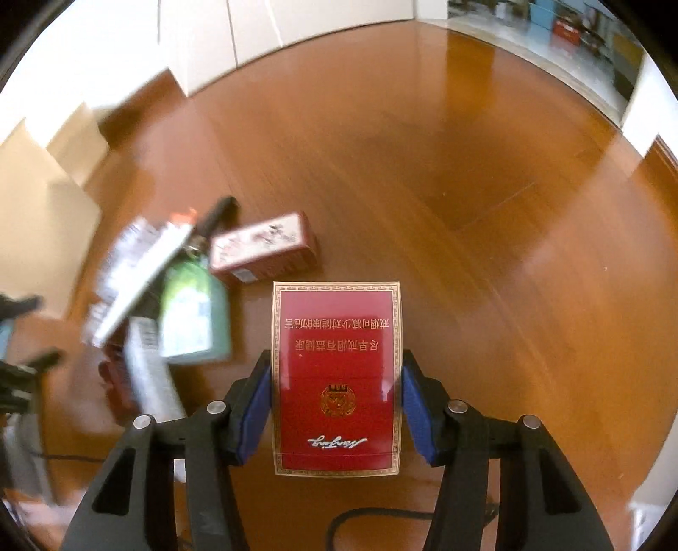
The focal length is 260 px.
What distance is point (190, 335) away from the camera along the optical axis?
0.505 ft

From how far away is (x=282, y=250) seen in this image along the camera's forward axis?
0.166 metres

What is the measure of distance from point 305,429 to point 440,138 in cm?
28.0

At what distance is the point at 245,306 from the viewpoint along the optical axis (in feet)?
0.609

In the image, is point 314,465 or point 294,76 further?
point 294,76

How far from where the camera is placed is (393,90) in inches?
10.85

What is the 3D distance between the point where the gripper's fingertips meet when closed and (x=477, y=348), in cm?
9.6

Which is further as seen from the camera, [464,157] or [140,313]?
[464,157]

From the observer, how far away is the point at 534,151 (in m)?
0.209

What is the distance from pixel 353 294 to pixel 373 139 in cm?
20.0

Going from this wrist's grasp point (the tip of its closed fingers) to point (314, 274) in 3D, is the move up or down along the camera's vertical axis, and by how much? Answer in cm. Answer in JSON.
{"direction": "up", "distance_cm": 4.8}

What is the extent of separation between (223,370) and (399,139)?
0.266 meters

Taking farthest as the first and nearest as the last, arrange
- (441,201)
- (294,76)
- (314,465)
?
(294,76)
(441,201)
(314,465)

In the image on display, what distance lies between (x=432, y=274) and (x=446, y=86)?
31.9cm

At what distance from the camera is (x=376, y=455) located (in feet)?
0.320

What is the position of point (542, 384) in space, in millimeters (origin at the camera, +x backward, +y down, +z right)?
(-134, 67, 145)

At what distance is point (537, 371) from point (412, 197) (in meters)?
0.169

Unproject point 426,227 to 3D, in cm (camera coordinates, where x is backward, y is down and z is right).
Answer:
(-19.0, -4.8, 7.0)

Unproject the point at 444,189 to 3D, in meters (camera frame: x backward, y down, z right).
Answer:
(-0.201, -0.087, 0.093)

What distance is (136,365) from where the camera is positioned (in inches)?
5.47

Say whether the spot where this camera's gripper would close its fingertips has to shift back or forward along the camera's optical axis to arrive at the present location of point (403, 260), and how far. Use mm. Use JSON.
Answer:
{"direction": "forward", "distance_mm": 54}

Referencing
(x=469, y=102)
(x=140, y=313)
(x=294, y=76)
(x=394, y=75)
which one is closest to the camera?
(x=140, y=313)

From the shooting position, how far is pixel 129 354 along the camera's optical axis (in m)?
0.145

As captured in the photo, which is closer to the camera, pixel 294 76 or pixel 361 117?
pixel 361 117

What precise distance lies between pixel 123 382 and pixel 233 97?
17.78 inches

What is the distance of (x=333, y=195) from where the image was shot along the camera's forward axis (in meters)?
0.214

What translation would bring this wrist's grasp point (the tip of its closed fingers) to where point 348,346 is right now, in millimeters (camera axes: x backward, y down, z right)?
(21, -13, 4)
